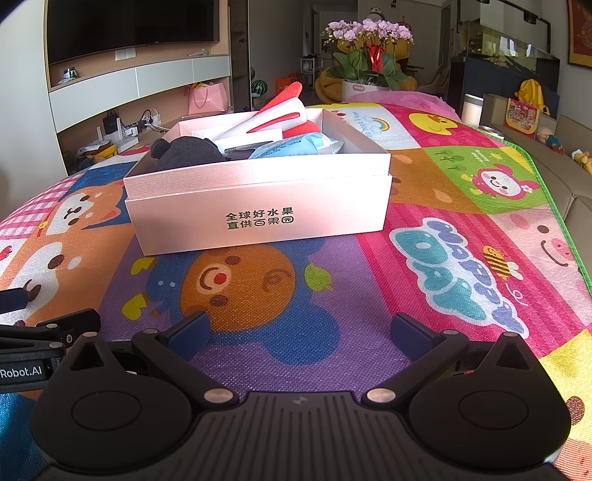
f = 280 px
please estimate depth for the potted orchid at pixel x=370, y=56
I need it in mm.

It's roughly 948 millimeters from the lens.

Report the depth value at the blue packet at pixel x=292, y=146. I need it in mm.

Estimated at 197 millimeters.

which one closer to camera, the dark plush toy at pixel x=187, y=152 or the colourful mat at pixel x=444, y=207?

The nearer one is the dark plush toy.

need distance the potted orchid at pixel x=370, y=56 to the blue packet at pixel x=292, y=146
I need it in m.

They're about 1.112 meters apart.

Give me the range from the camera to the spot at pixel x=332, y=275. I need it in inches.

About 7.3 inches.

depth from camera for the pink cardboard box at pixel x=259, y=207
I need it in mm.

187 millimeters from the camera.

